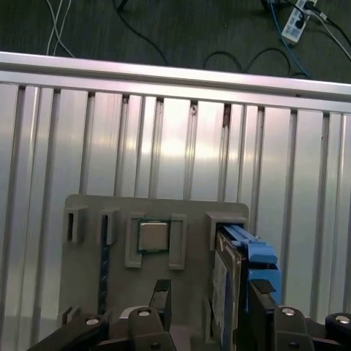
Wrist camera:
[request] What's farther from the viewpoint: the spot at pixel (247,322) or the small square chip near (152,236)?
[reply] The small square chip near (152,236) is the farther one.
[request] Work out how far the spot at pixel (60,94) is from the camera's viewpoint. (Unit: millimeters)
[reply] About 346 mm.
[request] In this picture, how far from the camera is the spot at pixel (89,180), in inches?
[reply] Looks like 13.4 in.
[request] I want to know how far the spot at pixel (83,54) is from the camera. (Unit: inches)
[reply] That's 47.7 in.
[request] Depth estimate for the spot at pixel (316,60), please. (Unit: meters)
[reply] The camera is 1.196 m from the spot at pixel (316,60).
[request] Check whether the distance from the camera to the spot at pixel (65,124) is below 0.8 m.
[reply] Yes.
